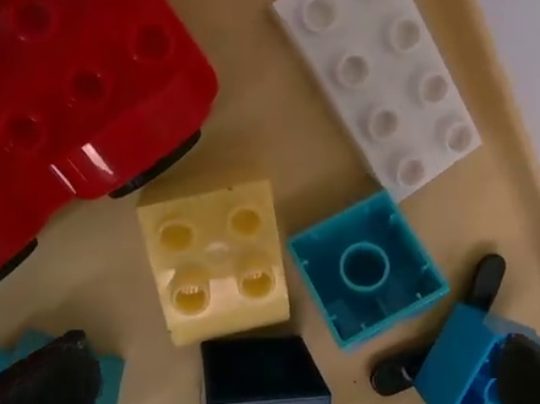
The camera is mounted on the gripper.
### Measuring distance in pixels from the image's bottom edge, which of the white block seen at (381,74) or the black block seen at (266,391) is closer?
the black block

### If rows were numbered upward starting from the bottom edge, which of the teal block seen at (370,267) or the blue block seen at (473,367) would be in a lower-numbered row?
the blue block

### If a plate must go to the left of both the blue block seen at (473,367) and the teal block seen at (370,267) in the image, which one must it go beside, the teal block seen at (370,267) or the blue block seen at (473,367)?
the teal block

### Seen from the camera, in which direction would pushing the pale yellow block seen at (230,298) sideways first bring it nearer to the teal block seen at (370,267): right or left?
right

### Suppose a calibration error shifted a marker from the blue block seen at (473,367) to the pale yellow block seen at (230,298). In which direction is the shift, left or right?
left

